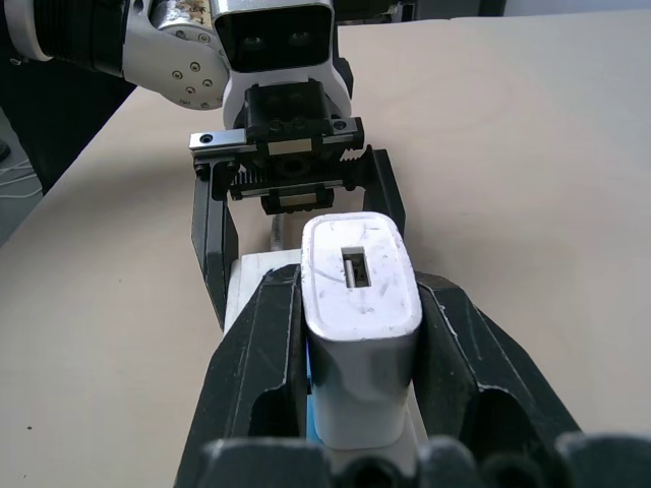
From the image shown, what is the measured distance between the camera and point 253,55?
0.527 ft

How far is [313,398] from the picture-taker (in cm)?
9.2

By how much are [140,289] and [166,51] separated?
131 mm

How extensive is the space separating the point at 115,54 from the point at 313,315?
21.7 cm

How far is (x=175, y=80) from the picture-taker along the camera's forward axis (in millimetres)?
233

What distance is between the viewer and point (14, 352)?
0.17m

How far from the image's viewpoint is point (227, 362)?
0.07 meters

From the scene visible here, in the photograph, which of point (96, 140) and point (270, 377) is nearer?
point (270, 377)

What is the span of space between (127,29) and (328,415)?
22.2 centimetres

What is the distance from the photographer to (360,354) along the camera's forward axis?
2.94 inches

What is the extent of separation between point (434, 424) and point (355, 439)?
2.9 cm

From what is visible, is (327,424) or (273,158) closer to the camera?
(327,424)

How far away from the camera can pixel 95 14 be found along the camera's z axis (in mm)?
207

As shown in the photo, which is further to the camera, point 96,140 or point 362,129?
point 96,140

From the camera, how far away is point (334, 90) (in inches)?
7.38

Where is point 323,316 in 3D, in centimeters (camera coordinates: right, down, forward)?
(0.1, 1.4, 7.6)

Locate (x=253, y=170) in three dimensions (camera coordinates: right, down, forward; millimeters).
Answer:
(-33, -35, 198)

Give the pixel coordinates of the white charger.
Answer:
(360, 306)
